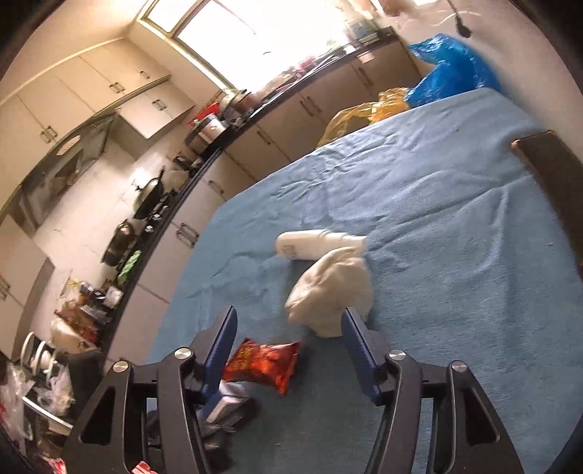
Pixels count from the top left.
The estimated depth of pixel (190, 199) from the camera is 124.1cm.
Looking through the camera, pixel (212, 196) is about 138.1cm away.
The distance between the lens and pixel (457, 218) is 14.8cm.
The distance from the camera to pixel (403, 321) is 14.0cm.
Pixel (184, 397) sits 5.3cm from the camera.
Between pixel (451, 315) and pixel (425, 136), the one more in the foreground is pixel (451, 315).
The distance from pixel (184, 397) to pixel (212, 196) is 146.3cm.
